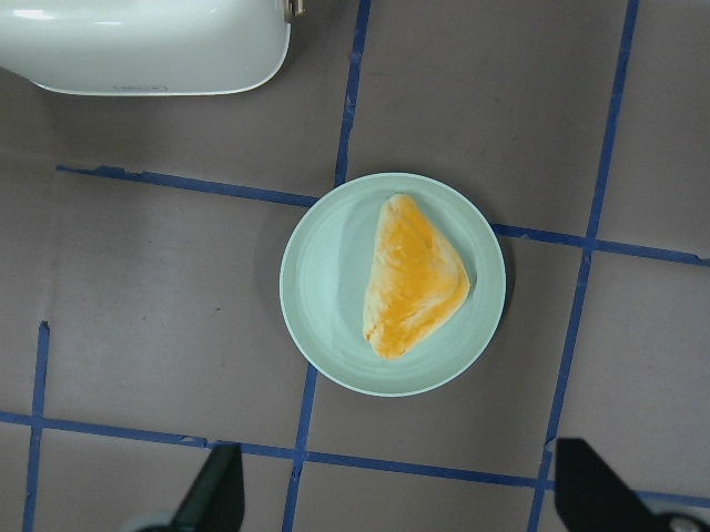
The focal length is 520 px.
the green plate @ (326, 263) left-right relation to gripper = Left
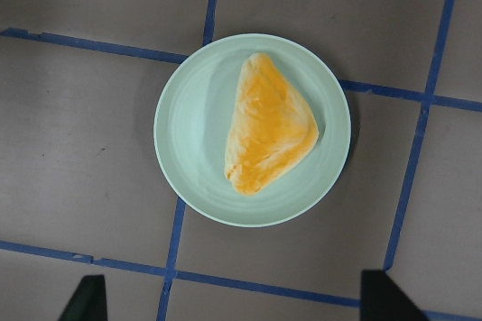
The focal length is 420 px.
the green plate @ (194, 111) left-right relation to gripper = Left
